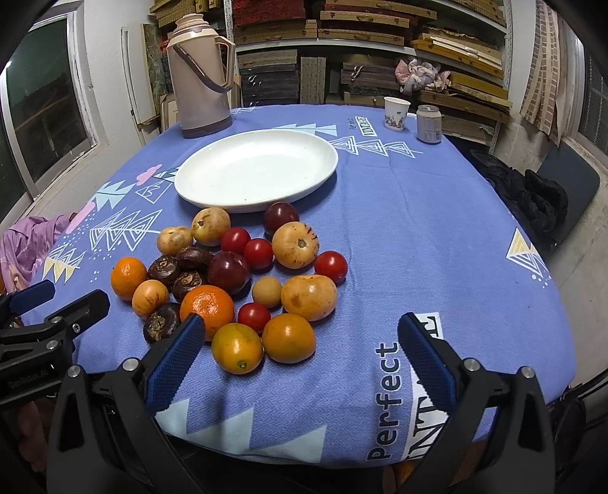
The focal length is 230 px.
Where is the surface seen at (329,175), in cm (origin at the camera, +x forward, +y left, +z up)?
(28.9, -3.7, 9.6)

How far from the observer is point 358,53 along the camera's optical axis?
1.04m

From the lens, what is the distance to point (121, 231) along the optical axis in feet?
0.94

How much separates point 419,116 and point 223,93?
1.687 ft

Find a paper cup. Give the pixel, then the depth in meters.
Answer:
(396, 113), 0.489 meters

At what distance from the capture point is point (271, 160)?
38.6 cm

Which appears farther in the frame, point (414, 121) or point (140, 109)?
point (140, 109)

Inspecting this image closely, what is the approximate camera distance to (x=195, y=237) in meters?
0.24

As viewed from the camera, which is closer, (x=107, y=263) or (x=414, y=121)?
(x=107, y=263)

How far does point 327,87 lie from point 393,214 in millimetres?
1497

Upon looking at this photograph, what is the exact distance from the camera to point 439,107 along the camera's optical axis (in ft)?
3.50

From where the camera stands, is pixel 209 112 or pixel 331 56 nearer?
pixel 209 112

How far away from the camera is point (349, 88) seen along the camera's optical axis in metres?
1.19

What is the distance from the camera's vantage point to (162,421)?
0.403 ft

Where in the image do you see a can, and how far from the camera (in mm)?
[428, 124], 431 mm

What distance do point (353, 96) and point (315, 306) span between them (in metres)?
1.50

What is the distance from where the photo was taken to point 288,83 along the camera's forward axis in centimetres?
122.9

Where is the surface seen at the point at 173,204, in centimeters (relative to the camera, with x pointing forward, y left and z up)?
(32.5, 20.1, 7.3)

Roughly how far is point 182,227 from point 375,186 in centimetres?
27.1
